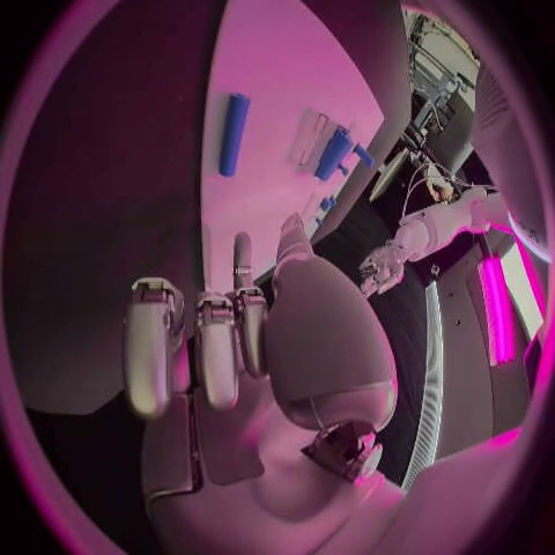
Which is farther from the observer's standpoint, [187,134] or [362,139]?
[362,139]

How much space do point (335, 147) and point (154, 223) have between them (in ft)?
0.661

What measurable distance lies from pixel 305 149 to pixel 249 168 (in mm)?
68

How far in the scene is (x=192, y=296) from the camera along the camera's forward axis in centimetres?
22.7

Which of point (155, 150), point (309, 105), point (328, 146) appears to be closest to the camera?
point (155, 150)

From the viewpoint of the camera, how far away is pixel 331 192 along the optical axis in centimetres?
32.7

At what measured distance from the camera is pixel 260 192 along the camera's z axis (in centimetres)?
17.4

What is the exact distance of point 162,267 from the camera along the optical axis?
0.143 meters

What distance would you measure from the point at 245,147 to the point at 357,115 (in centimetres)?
20.0

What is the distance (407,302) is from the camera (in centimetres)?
167.8

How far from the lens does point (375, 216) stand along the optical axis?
6.578 feet

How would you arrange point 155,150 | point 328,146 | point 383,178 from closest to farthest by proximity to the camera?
point 155,150
point 328,146
point 383,178

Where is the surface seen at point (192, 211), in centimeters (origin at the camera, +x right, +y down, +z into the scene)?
(-7.6, -4.9, 12.9)

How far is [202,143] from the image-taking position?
91mm

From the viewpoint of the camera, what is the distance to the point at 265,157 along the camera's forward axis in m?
0.140

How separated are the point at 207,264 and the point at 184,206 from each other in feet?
0.288

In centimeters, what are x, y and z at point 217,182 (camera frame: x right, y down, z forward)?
(-5.0, -6.7, 12.4)

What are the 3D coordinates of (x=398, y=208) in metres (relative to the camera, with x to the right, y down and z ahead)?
(1.847, -0.806, 1.799)

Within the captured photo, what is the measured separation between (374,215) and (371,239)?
1.637ft

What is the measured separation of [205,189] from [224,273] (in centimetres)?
14.4

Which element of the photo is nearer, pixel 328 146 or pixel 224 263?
pixel 328 146

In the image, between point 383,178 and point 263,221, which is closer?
point 263,221

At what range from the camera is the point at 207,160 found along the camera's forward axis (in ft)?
0.335
